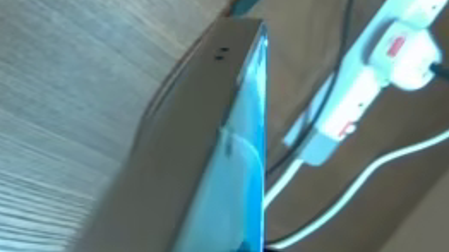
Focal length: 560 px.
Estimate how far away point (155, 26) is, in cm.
35.1
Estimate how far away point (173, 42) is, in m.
0.367
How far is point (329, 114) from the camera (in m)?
0.490
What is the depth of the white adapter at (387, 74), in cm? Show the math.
Real size: about 6.1 cm
Edges: (350, 47), (408, 90)
Size in the image = sqrt((408 - 350)^2 + (90 - 47)^2) = 72 px
Depth = focal length * real size / size in the image = 560 * 6.1 / 72 = 47.4 cm
